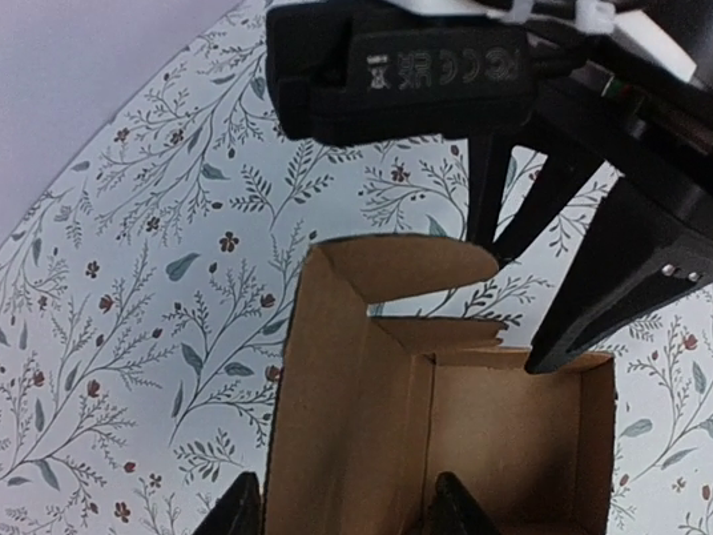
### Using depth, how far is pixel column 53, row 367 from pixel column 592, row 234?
16.5 in.

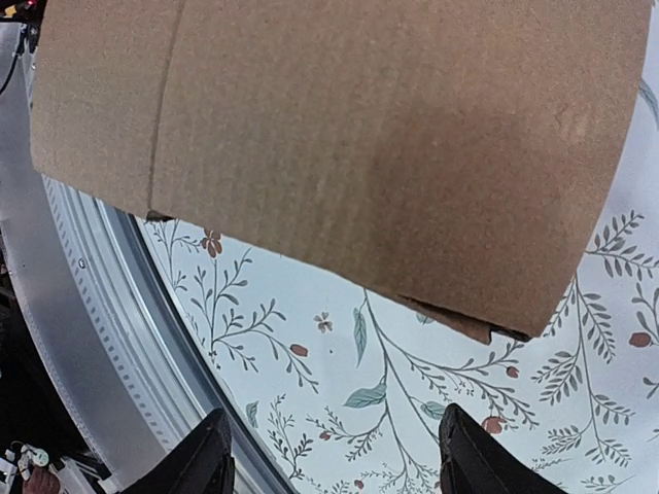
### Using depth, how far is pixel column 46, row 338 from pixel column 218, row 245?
20.6 in.

